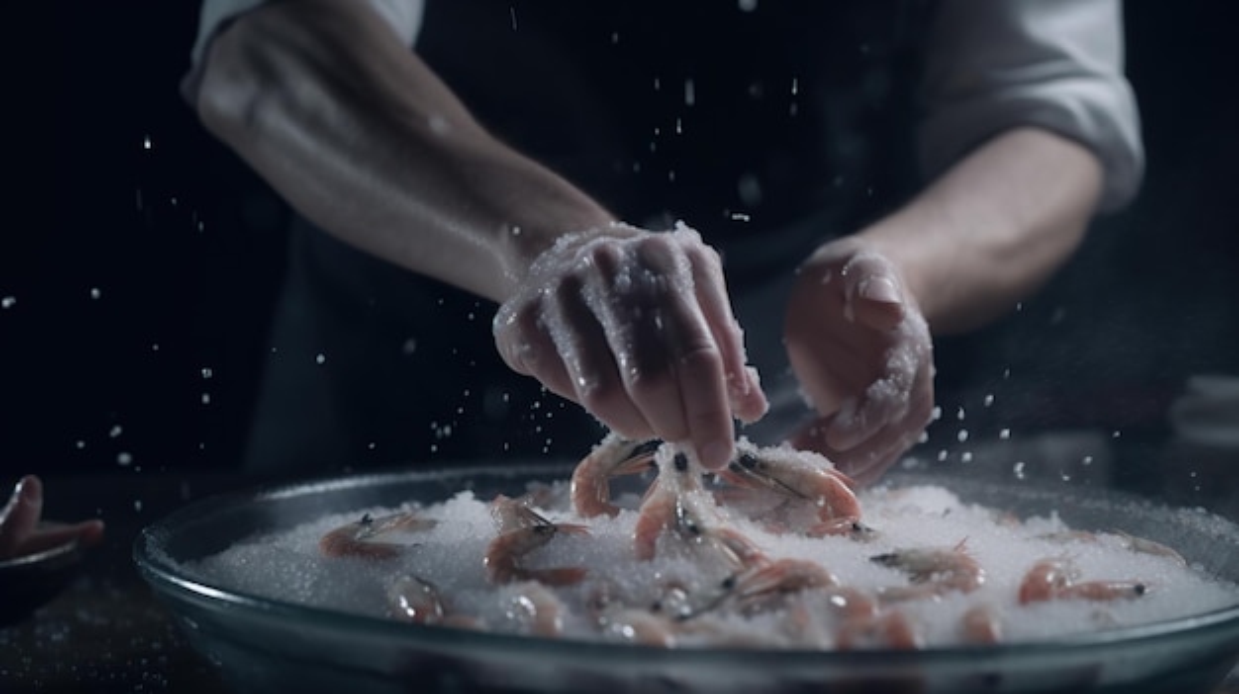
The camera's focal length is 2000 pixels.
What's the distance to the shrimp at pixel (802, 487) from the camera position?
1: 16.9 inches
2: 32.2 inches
2
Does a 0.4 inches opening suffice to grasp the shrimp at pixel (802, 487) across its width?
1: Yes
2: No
2
